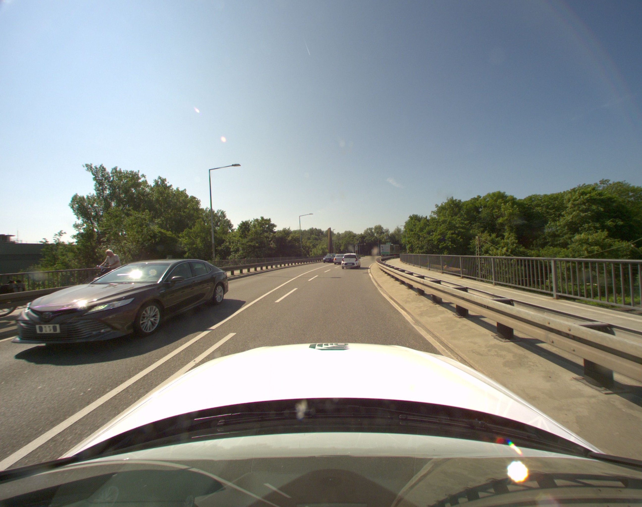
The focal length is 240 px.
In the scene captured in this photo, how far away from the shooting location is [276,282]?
43.4ft

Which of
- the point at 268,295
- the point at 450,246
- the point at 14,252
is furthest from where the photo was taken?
the point at 14,252

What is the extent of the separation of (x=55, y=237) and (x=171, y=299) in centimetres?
8171

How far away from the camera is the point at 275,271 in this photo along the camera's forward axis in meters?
21.8

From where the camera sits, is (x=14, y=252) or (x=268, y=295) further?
(x=14, y=252)

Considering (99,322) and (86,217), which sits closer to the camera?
(99,322)

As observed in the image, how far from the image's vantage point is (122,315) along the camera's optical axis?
4.70 m

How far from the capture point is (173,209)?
6659 cm

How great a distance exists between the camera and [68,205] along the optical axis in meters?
56.7

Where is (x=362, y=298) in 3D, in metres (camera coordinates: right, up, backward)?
(1.26, -1.55, -8.16)

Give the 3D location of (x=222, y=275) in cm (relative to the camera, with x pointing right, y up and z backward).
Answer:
(-338, -77, -787)

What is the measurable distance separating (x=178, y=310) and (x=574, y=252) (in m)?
57.9

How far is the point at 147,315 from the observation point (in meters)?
4.82

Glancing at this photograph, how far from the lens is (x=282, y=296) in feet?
29.5

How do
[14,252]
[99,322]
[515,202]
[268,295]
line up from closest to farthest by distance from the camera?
1. [99,322]
2. [268,295]
3. [515,202]
4. [14,252]

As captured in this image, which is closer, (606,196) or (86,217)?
(606,196)

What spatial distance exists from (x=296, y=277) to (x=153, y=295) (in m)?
11.0

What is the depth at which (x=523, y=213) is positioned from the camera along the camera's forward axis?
2490 inches

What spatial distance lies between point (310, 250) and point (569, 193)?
6922 centimetres

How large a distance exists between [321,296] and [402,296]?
2809mm

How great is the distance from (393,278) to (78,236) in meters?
46.9

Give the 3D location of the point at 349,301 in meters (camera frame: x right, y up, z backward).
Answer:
(0.77, -1.56, -7.67)

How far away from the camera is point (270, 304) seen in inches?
297
